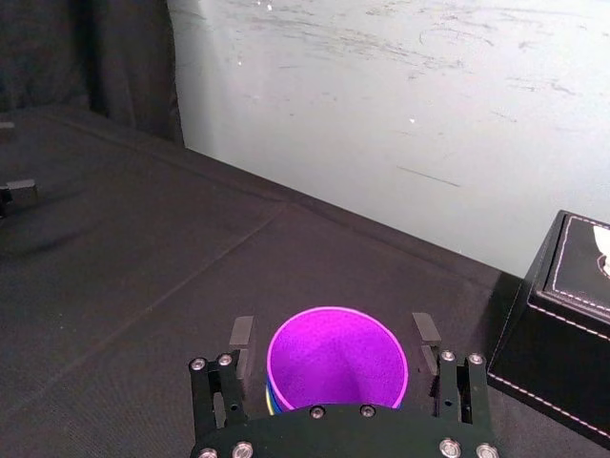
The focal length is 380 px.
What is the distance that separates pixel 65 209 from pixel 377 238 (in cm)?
36.9

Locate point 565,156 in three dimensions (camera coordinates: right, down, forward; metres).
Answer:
(0.363, -0.112, 0.526)

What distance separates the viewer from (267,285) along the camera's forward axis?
1.166 ft

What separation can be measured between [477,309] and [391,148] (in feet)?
1.331

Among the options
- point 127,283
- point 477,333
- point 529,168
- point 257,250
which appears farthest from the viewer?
point 529,168

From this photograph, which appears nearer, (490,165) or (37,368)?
(37,368)

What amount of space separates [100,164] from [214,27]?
1.449ft

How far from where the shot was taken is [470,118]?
1.898 feet

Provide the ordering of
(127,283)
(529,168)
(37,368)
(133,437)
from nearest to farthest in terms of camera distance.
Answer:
(133,437)
(37,368)
(127,283)
(529,168)

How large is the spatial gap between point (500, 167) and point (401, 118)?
180 mm

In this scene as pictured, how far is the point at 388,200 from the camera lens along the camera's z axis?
734mm

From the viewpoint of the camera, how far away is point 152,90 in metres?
0.761

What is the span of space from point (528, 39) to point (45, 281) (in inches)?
24.90

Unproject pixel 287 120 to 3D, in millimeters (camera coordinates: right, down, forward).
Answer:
(-45, -242, 793)

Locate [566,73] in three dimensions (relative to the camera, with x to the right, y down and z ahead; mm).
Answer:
(336, -210, 485)

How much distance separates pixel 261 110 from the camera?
2.694ft

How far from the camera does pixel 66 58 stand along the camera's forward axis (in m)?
0.700

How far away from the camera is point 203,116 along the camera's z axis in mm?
943

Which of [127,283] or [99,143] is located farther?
[99,143]

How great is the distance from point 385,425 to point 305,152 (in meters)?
0.726

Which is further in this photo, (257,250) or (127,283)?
(257,250)

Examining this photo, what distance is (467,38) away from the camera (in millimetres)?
534

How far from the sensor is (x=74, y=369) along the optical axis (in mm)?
272
